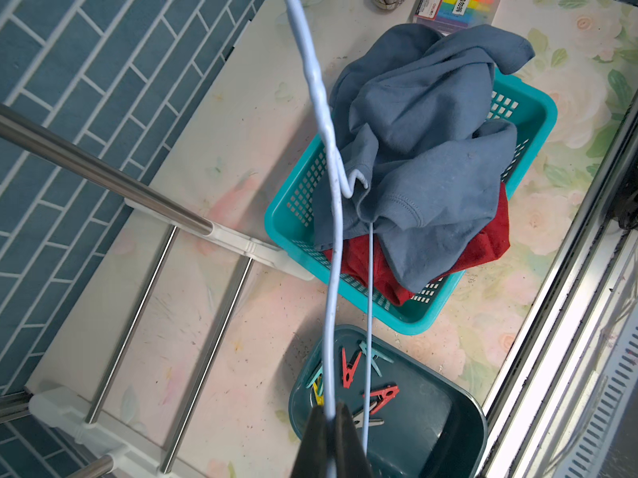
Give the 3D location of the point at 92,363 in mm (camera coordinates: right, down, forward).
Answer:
(-410, 213, 491)

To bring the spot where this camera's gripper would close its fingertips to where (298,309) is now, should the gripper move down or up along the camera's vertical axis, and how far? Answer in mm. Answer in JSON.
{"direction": "down", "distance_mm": 57}

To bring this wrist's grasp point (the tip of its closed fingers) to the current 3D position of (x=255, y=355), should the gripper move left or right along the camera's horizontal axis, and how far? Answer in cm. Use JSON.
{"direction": "left", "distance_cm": 11.0}

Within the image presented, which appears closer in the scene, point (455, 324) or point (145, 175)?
point (455, 324)

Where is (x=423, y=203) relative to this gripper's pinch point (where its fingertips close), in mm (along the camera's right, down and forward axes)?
(97, -87, 166)

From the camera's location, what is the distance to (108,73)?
431mm

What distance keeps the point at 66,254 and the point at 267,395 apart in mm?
407

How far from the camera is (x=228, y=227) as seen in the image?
1.644 ft

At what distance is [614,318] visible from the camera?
36.8cm

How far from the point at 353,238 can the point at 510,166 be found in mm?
235

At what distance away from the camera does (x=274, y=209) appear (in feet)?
1.26

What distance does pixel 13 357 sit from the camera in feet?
1.49

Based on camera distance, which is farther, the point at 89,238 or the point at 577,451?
the point at 89,238

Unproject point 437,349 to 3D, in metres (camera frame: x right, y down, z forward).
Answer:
(0.184, 0.162, 0.399)

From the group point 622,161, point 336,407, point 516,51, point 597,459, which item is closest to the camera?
point 336,407

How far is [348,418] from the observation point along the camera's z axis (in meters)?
0.08

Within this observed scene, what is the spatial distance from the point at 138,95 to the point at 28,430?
590 millimetres

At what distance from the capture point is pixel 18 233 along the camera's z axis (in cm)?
40.6

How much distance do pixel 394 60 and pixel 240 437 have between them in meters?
0.58

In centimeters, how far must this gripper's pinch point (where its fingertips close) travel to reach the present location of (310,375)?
33.7

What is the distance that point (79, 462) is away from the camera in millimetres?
472

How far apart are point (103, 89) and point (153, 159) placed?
0.13 metres

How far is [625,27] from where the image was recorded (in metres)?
0.46

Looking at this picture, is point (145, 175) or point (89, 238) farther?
point (145, 175)

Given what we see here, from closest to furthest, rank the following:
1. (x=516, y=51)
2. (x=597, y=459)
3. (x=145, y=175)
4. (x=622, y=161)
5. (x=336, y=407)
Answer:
(x=336, y=407), (x=516, y=51), (x=597, y=459), (x=622, y=161), (x=145, y=175)

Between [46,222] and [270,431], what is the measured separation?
0.46 m

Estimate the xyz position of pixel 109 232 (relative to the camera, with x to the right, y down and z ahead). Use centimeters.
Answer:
(-39.3, -0.9, 52.5)
